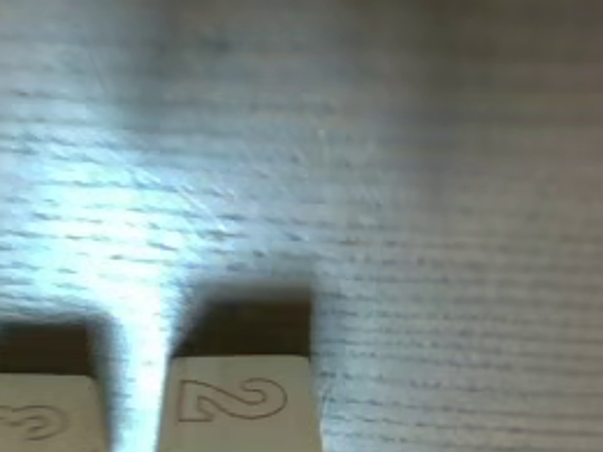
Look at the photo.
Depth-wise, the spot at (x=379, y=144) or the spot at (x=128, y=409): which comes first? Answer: Going with the spot at (x=379, y=144).
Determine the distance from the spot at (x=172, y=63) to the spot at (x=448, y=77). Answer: Just about 45 mm.
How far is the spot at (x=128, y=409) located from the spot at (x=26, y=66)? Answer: 75 mm
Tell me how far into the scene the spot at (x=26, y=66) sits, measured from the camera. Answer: 123 mm from the camera.
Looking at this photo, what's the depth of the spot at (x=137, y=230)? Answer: It's about 138 mm away.
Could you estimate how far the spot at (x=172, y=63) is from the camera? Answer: Roughly 126 mm.
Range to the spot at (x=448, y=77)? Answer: That's 131 mm.
